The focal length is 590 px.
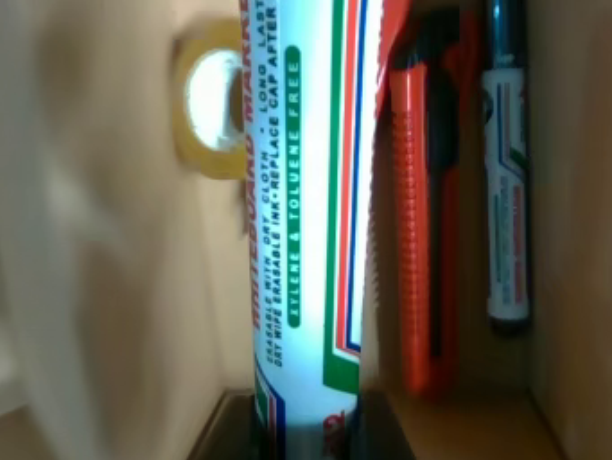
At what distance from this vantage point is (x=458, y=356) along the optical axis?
0.241 m

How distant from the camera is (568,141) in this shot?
0.570 ft

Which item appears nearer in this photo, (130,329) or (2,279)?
(130,329)

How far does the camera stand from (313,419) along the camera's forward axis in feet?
0.253

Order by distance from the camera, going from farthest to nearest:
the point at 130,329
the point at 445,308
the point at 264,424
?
1. the point at 445,308
2. the point at 130,329
3. the point at 264,424

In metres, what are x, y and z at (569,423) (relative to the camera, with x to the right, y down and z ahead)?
(0.087, 0.064, 0.194)

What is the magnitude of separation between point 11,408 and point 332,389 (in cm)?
25.9

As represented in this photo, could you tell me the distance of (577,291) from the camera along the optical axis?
178 millimetres

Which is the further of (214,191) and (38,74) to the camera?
(214,191)

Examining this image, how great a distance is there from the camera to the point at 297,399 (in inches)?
2.99

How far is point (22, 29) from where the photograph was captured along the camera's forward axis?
137 millimetres

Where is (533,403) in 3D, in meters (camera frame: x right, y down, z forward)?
(0.090, 0.068, 0.232)

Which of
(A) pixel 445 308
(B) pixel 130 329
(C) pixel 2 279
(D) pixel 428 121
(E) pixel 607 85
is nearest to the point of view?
(E) pixel 607 85

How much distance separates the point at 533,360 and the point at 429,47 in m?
0.129

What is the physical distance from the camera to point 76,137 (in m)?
0.158

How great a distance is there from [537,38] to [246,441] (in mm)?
173

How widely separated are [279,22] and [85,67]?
0.401 ft

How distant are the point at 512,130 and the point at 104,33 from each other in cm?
14.3

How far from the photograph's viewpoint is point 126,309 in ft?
0.600

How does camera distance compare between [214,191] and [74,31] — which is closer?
[74,31]

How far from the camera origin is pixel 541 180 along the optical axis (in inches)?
8.11

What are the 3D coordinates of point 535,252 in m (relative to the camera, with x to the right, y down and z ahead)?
(0.087, 0.008, 0.222)

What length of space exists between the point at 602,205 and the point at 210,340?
0.162 m
